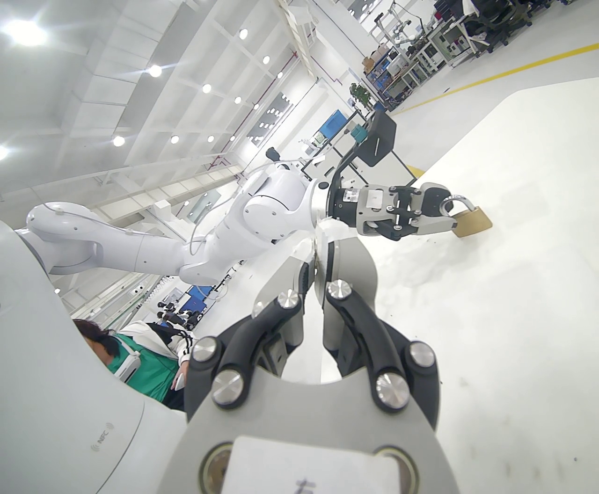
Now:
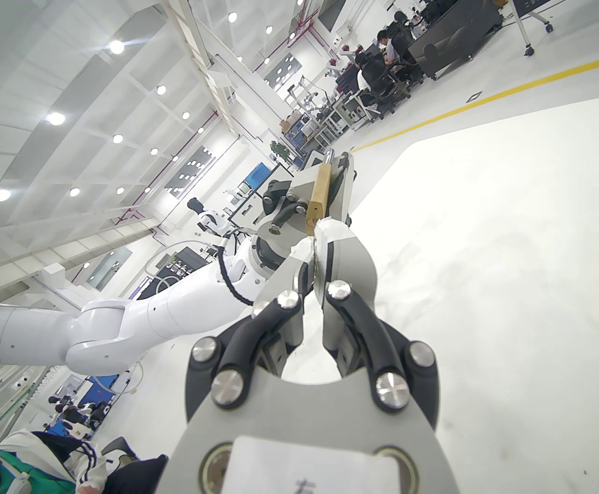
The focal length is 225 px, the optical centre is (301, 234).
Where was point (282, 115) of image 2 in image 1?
[366, 52]
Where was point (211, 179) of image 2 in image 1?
[288, 128]
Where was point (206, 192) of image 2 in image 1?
[283, 141]
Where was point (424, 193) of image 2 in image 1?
[505, 152]
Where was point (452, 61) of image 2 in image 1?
out of view
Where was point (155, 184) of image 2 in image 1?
[239, 132]
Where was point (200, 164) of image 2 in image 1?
[278, 112]
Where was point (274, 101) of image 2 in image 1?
[358, 35]
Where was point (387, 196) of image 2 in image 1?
[465, 152]
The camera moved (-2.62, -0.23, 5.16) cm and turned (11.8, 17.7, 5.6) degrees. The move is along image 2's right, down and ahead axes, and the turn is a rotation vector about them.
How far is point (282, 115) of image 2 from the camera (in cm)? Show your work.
Same point in image 1: (366, 52)
Lens distortion: too large to triangulate
Depth ≈ 445.6 cm
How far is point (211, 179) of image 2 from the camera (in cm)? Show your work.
Same point in image 1: (288, 128)
Lens distortion: small
With the camera's turn undone = (288, 128) rotated by (-11.8, -17.7, -5.6) degrees = (210, 180)
Disparity in x = 210 − 211 = -1 px, too small to triangulate
Depth ≈ 535.8 cm
